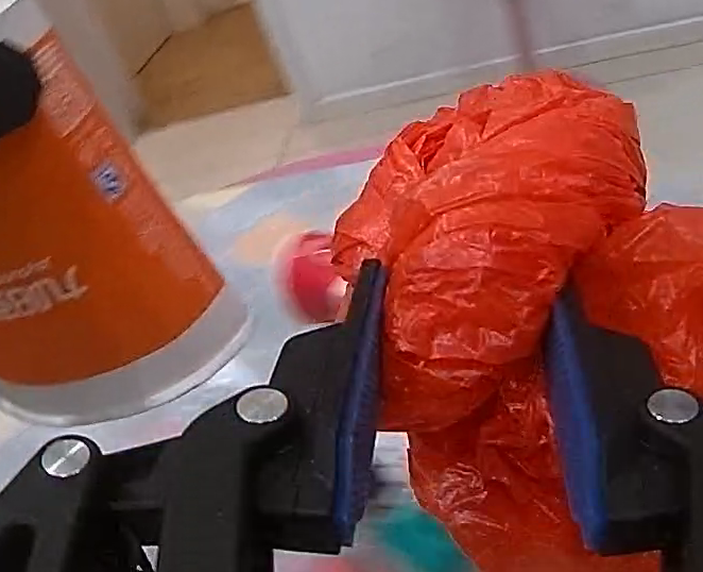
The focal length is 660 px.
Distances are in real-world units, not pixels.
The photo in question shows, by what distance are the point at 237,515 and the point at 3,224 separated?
0.112m

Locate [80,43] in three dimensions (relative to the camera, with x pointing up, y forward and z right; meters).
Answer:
(0.786, 2.065, -0.991)

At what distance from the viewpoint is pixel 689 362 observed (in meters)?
0.104

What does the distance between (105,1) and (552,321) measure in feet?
10.005

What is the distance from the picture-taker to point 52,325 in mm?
165

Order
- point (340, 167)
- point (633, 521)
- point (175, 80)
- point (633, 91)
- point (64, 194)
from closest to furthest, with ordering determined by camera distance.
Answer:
point (633, 521) < point (64, 194) < point (340, 167) < point (633, 91) < point (175, 80)

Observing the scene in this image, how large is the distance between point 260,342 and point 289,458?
29.2 cm

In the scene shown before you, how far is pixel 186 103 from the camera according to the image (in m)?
2.433

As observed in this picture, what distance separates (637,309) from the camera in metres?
0.109

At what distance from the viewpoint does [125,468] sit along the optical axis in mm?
82

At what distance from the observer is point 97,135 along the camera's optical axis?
149 millimetres

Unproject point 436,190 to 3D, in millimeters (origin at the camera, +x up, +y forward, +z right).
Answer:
(17, 114, 15)

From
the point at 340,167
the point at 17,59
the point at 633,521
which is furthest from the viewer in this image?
the point at 340,167

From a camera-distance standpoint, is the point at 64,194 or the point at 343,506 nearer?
the point at 343,506

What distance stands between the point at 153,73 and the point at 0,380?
9.544ft

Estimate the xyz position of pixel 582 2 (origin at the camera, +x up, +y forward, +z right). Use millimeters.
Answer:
(755, 1566, 618)

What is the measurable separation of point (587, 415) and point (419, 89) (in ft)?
6.071

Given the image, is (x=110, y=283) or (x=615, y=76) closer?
(x=110, y=283)

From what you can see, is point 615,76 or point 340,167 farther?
point 615,76

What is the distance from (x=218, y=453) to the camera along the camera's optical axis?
7.6cm

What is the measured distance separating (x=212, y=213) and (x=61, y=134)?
0.327 meters

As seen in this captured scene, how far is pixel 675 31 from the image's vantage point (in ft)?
5.131

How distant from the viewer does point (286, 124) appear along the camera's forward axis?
203.6 cm
